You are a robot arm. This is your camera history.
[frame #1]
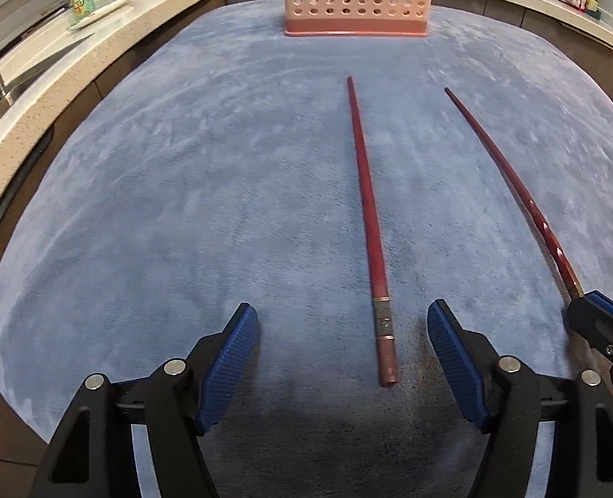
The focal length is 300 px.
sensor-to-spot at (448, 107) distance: 21.1 centimetres.
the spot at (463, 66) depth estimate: 25.3 centimetres.
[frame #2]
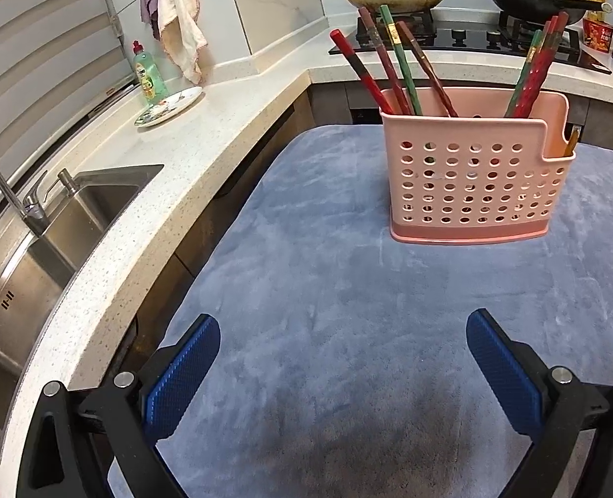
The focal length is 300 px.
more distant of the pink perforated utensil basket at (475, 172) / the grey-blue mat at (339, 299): The grey-blue mat.
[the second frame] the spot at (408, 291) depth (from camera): 27.2 centimetres.
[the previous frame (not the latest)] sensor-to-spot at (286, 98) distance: 22.5 centimetres.
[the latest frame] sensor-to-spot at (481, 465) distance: 15.8 centimetres.
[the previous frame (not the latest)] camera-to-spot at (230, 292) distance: 14.6 centimetres.
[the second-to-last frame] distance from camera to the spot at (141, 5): 39.7 centimetres.
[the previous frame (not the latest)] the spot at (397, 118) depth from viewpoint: 20.5 centimetres.
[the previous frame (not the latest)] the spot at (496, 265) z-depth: 14.1 centimetres.
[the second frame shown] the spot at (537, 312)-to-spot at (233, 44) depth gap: 40.4 centimetres.
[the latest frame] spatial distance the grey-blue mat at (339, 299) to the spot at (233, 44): 68.2 centimetres.
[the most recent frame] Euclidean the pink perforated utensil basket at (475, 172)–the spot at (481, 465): 24.0 centimetres.
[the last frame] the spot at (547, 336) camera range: 20.0 centimetres.
